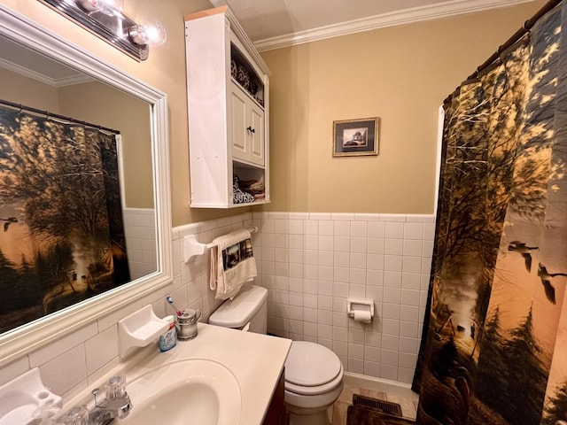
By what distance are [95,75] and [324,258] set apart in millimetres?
1535

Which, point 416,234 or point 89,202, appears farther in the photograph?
point 416,234

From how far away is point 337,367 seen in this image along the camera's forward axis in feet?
4.21

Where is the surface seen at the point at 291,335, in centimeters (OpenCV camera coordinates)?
(6, 98, 184)

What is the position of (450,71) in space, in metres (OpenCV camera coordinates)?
(1.03, -0.87, 1.41)

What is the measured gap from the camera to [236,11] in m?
1.39

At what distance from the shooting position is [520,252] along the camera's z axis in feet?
2.04

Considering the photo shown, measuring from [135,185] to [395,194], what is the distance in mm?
1482

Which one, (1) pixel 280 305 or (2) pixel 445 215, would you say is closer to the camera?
(2) pixel 445 215

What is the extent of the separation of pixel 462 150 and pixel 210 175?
3.90ft

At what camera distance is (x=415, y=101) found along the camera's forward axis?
1.47 metres

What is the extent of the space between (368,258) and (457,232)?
64cm

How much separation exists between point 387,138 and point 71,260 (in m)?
1.70

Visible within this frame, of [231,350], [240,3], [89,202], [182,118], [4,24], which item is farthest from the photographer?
[240,3]

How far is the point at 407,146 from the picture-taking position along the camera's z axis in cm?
150

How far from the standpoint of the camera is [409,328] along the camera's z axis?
157 centimetres

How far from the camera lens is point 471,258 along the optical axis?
979 millimetres

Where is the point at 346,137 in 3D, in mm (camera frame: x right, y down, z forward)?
(438, -518, 1586)

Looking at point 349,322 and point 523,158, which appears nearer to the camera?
point 523,158

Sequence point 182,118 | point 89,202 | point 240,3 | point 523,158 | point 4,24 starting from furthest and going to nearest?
point 240,3, point 182,118, point 89,202, point 523,158, point 4,24

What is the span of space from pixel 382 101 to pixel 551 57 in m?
0.99

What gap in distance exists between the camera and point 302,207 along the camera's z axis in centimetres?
172

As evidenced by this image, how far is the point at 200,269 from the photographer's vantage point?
3.98 feet
